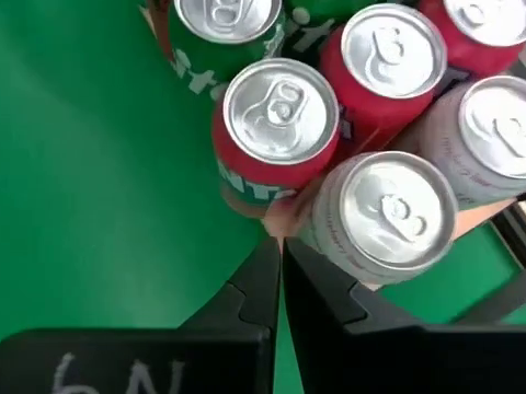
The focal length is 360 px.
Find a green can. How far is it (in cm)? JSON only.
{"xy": [227, 32], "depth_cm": 17.3}
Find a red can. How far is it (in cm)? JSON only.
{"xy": [382, 55], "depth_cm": 17.5}
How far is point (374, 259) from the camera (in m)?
0.153
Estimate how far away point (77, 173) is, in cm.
31.9
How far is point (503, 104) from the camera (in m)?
0.177
